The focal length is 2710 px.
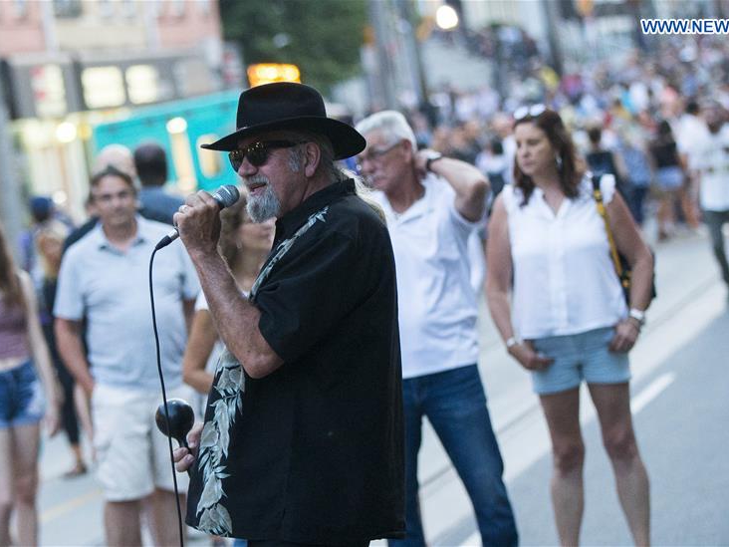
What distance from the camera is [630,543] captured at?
12.2 m

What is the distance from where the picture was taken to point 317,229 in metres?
6.80

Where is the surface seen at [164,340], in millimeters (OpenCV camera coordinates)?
(-872, 291, 11813)

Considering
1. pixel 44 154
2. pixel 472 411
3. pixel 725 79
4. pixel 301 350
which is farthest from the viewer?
pixel 44 154

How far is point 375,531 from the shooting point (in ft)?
22.4

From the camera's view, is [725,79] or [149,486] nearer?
[149,486]

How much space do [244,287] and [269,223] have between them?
28 cm

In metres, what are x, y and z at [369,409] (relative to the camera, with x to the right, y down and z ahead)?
(0.01, 0.34, 6.81)

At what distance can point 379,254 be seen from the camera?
6884mm

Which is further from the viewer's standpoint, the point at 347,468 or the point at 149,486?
the point at 149,486

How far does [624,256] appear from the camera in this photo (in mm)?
10767

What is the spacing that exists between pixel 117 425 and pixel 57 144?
57.6m

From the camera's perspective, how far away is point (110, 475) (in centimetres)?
1154

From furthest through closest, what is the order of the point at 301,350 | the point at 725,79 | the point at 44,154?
the point at 44,154
the point at 725,79
the point at 301,350

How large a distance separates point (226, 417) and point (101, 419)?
4.83 meters

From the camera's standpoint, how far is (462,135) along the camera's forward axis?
145 ft

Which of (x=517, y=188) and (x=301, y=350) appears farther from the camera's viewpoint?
(x=517, y=188)

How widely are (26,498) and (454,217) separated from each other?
11.4ft

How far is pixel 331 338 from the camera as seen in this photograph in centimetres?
675

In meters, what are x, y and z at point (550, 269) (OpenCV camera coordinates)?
(0.73, -0.02, 10.62)

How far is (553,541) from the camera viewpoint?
41.5ft

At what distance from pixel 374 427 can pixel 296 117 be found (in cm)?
83

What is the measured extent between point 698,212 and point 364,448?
32.8 meters
